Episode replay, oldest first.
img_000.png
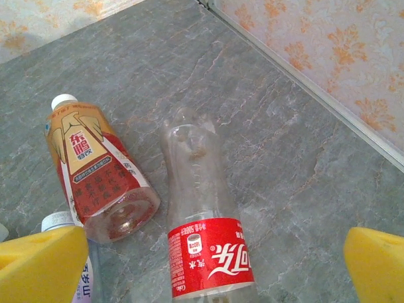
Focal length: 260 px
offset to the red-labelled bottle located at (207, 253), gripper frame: 6 millimeters left, 75 millimeters down, 58 millimeters forward.
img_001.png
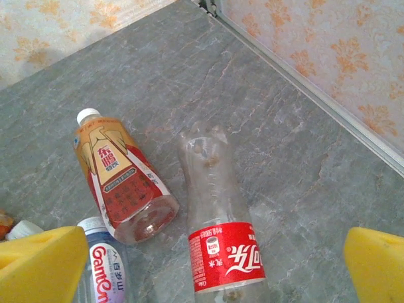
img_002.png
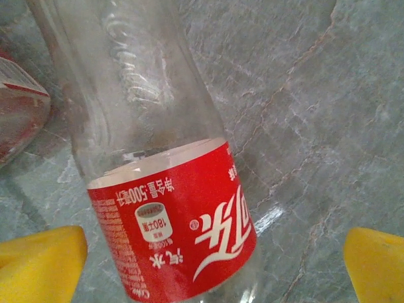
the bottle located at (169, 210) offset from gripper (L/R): 15 millimeters left.
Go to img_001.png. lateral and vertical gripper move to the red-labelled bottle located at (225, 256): 8 millimeters right, 99 millimeters down.
